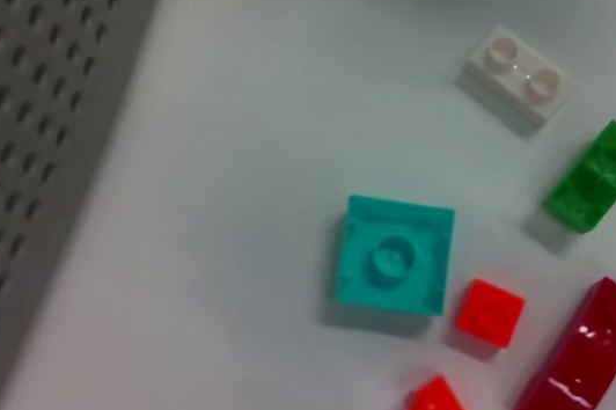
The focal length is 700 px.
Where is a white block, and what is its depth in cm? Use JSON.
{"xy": [506, 64], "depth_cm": 21.9}
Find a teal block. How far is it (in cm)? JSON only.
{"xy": [393, 268], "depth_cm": 20.8}
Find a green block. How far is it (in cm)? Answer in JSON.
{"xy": [606, 169], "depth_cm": 21.2}
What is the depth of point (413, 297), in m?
0.21
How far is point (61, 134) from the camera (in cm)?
18.6
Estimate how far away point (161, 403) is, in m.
0.21
